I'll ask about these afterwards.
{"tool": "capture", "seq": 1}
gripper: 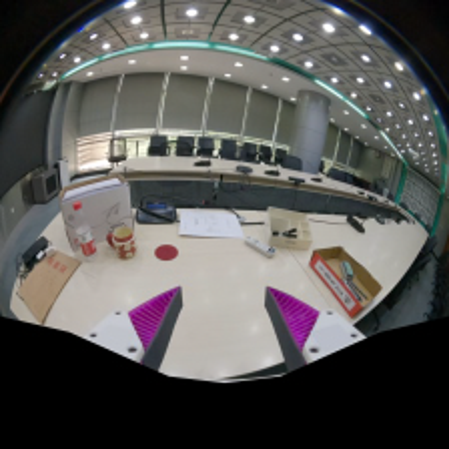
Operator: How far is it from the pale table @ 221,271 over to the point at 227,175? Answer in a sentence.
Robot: That's roughly 1.53m.
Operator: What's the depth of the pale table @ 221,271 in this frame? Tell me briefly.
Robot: 0.59m from the camera.
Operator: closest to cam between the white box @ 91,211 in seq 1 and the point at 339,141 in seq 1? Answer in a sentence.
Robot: The white box @ 91,211 in seq 1 is nearer.
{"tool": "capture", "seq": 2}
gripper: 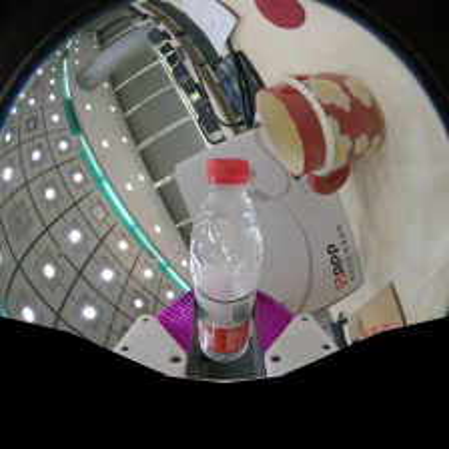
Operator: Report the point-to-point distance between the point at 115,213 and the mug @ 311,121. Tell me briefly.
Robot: roughly 3.36m
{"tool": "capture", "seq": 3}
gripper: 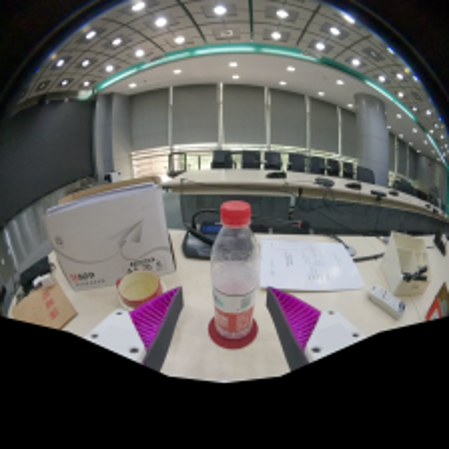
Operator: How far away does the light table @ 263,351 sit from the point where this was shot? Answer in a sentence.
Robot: That's 0.23m.
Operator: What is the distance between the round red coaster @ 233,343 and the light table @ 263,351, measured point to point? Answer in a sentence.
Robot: The distance is about 0.05m.
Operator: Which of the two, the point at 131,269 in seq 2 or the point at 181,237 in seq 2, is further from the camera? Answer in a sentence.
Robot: The point at 181,237 in seq 2, it's more distant.
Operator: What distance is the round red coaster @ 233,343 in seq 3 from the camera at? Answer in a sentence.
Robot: That's 0.24m.
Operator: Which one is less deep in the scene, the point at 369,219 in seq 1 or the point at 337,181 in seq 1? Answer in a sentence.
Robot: That would be the point at 369,219 in seq 1.
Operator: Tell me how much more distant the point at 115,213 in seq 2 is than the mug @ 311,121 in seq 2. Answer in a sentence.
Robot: Depth difference is 2.65m.
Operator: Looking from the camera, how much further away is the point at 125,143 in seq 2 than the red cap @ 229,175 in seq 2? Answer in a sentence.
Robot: My estimate is 3.71m.
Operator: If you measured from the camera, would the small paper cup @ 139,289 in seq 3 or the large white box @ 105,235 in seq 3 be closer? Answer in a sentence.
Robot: The small paper cup is closer.
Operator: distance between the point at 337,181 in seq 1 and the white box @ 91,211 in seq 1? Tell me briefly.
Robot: Estimated: 4.17m.
